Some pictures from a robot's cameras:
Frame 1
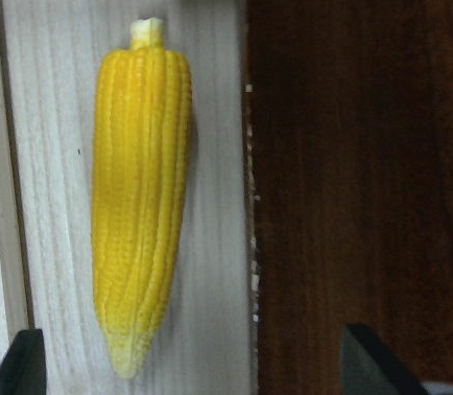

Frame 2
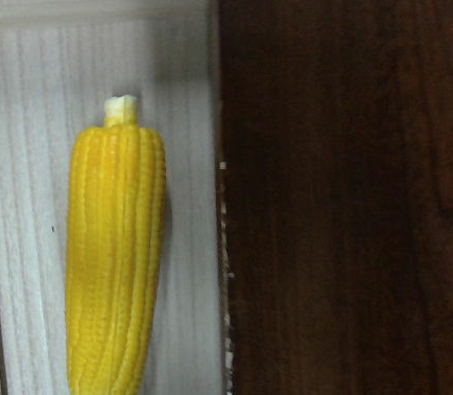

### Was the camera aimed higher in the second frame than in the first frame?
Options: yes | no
yes

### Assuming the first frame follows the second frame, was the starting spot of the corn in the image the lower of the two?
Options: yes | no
yes

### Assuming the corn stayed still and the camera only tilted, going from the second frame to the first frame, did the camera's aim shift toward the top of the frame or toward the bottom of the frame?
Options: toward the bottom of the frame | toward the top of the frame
toward the bottom of the frame

